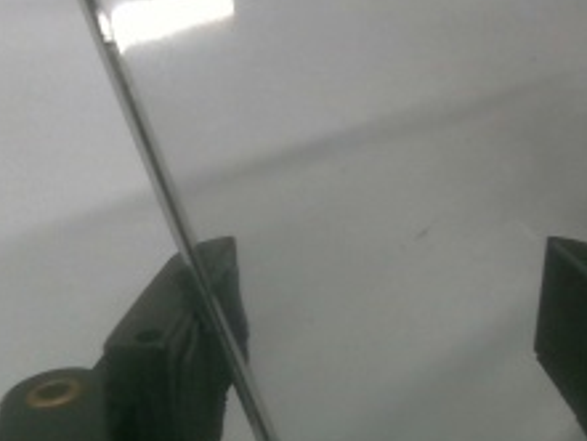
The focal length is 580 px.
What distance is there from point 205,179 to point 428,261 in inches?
2.62

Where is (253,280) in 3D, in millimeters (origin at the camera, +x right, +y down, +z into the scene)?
(-9, 14, 132)

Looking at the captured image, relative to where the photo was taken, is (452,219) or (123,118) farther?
(452,219)

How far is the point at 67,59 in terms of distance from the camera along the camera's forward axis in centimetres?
15.9

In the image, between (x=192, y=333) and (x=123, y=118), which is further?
(x=123, y=118)

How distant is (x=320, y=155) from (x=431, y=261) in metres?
0.044

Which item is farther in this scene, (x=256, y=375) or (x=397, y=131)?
(x=397, y=131)

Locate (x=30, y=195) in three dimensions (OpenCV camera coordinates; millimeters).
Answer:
(-60, -6, 136)

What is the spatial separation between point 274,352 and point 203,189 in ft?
0.147

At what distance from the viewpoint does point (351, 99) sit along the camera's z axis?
0.586 feet

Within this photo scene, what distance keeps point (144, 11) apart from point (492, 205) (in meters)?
0.119

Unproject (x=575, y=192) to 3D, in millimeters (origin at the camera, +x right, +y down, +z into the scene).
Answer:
(103, -10, 203)

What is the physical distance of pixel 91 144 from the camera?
14.9 cm

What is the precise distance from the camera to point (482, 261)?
169 mm

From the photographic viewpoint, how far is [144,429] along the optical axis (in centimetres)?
6.6

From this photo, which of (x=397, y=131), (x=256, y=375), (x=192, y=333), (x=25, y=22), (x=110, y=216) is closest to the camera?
(x=192, y=333)

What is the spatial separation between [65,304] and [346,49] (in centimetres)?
11.4

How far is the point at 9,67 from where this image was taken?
15.2 cm

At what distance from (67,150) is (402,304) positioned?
0.093m

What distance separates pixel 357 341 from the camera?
0.439 feet

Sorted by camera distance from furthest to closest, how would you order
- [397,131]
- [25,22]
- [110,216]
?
[397,131] → [25,22] → [110,216]

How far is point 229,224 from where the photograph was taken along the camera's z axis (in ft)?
0.459

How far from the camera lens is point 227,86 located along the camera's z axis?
16.2 cm
